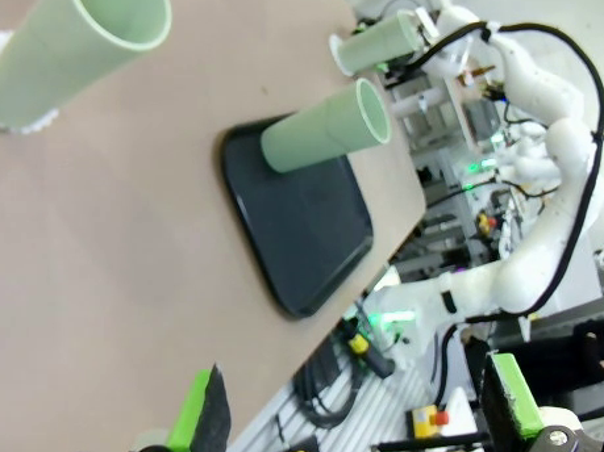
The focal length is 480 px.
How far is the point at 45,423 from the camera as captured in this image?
306 millimetres

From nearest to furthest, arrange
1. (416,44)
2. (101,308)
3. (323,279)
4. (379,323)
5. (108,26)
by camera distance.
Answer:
(108,26), (101,308), (323,279), (416,44), (379,323)

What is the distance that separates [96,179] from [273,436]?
1.685 feet

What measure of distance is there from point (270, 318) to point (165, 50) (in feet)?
1.135

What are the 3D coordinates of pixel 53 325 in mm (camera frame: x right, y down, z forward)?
(-197, 80, 339)

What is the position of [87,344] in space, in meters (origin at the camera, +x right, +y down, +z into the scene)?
(-0.177, 0.099, 0.361)

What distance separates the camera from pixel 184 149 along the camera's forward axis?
520 millimetres

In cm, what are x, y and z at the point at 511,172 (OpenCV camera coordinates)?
(116.3, -29.1, 248.5)

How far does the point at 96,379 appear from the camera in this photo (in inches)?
14.07

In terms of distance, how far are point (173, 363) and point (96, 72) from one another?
0.270m

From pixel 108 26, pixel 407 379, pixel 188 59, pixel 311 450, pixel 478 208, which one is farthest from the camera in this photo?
pixel 478 208

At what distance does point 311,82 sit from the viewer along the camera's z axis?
83.5 cm

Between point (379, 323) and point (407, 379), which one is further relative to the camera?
point (407, 379)

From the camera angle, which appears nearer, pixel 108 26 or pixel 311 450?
pixel 108 26

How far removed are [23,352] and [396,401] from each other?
0.955m

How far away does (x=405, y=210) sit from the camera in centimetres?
106.9

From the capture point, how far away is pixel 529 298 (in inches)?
37.31

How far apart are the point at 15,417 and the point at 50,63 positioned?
25.1cm

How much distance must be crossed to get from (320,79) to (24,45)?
0.660 meters

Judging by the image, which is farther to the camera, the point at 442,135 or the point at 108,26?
the point at 442,135

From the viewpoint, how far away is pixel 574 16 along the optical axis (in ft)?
13.002

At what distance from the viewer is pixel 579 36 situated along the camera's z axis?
399.8 centimetres

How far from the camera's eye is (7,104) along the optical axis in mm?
313
